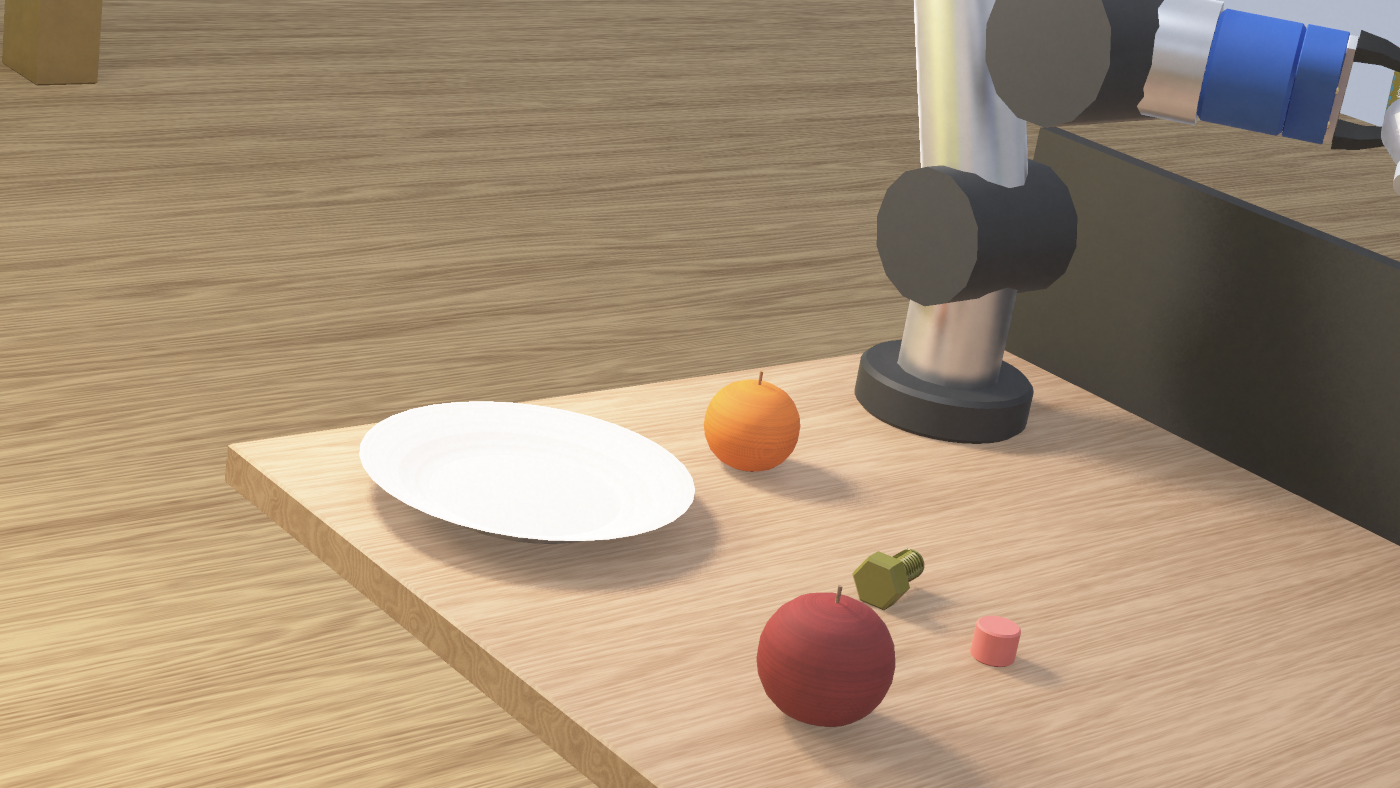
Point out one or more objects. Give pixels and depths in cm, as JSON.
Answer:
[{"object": "cylinder", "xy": [995, 641], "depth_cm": 139.4}]

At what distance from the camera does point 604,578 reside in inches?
56.37

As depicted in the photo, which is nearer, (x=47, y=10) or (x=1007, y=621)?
(x=1007, y=621)

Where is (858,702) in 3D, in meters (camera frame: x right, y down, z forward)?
(0.088, 0.171, 1.267)

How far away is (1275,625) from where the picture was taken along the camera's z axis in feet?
5.002

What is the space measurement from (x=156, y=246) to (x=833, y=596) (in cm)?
269.6

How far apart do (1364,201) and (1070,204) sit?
390.0 cm

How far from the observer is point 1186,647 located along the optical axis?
147.1 cm

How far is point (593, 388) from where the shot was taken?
3.486 meters

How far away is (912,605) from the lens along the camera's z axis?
146.5 cm

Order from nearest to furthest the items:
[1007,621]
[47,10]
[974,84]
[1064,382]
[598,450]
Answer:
[1007,621], [598,450], [974,84], [1064,382], [47,10]

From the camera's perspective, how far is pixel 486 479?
1.535 m

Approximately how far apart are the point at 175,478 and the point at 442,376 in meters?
0.579

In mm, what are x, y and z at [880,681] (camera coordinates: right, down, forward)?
(100, 160, 1270)

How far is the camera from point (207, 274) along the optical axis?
369.1 cm

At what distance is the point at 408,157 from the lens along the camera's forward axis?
4500 millimetres

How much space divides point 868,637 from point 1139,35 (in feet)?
1.448

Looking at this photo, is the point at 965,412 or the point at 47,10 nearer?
the point at 965,412
